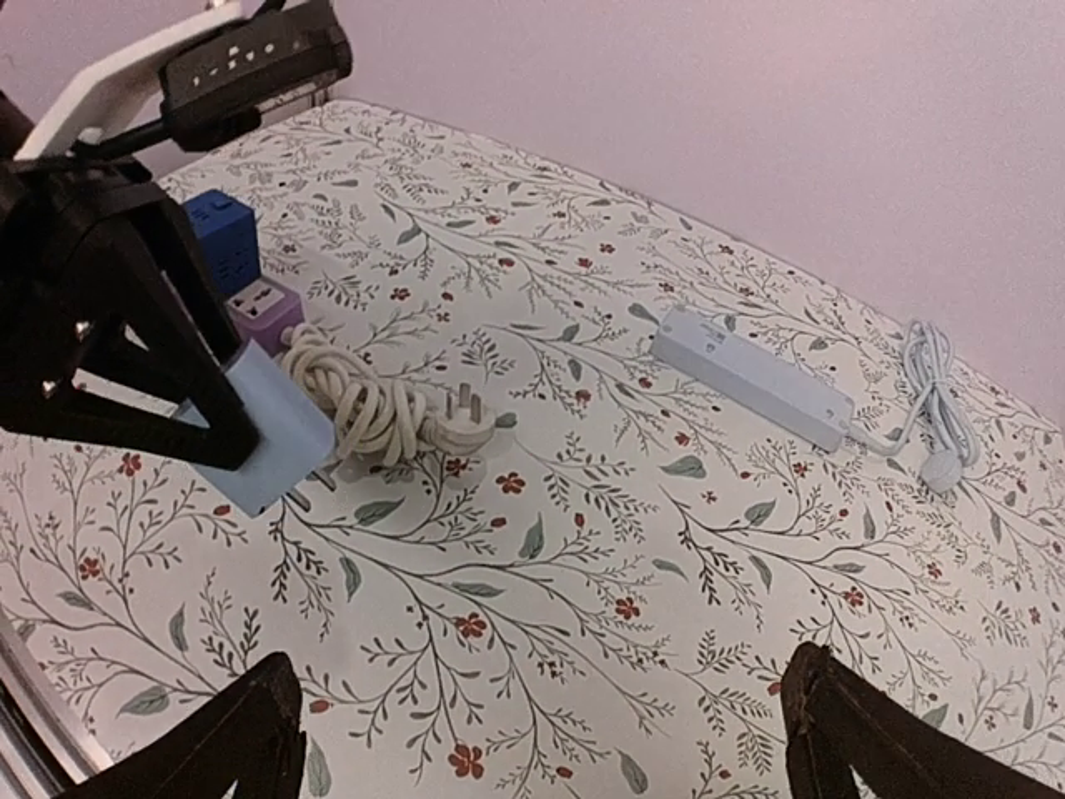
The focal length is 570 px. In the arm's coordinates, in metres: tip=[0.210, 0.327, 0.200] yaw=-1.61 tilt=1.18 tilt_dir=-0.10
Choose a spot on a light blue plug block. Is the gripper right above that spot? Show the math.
Light blue plug block: at (290, 423)
Going straight down, the gripper lands at: (488, 773)
Error right in the image ≈ -0.071 m
Error up in the image ≈ 0.081 m
Image right, in the arm's axes = (cos(yaw), sin(yaw)) = (cos(-1.61), sin(-1.61)) = (-0.039, -0.999)
Image up, in the arm's axes = (-sin(yaw), cos(yaw)) = (0.999, -0.039)
Move = error right · image right + error up · image up = -0.071 · (-0.039, -0.999) + 0.081 · (0.999, -0.039) = (0.084, 0.068) m
Target = tip + move = (0.210, 0.327) + (0.084, 0.068) = (0.294, 0.395) m
Length of the move = √(0.084² + 0.068²) = 0.108 m
Lined up (within 0.02 m)? 0.108 ≥ 0.02, so no
